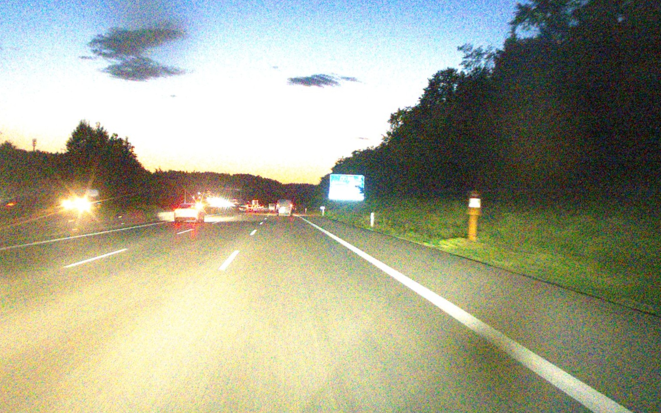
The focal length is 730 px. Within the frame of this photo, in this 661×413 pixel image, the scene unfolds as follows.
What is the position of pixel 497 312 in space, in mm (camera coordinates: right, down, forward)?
(2366, 1436, 10506)

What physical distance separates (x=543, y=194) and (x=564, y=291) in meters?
21.1

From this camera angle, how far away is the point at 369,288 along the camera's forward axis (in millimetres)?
13174

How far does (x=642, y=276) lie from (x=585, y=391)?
10.6 meters

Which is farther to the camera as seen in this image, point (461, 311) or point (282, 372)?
point (461, 311)

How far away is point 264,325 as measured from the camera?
29.4 feet

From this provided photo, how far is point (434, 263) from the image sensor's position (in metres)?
19.1

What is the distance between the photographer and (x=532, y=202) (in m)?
33.5

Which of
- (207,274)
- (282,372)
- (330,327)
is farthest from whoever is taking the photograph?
(207,274)

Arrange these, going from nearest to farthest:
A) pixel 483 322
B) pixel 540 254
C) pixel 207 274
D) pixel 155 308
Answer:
pixel 483 322 < pixel 155 308 < pixel 207 274 < pixel 540 254

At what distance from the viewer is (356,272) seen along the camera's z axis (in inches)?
632

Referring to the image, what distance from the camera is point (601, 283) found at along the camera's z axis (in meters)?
14.6

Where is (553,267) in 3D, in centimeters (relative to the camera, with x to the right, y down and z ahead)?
(496, 130, 1649)

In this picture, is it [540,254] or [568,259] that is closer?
[568,259]

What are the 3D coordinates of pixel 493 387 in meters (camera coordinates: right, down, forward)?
(1.36, 1.44, 6.18)

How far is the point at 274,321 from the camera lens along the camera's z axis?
9312 millimetres

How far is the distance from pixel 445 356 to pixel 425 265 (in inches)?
421

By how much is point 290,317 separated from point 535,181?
89.0 feet

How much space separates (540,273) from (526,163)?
18.0 m

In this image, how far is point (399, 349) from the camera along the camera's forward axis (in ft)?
25.0

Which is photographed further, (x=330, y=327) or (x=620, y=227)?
(x=620, y=227)

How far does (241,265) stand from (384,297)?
20.4 ft

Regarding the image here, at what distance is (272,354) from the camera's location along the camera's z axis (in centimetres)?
731
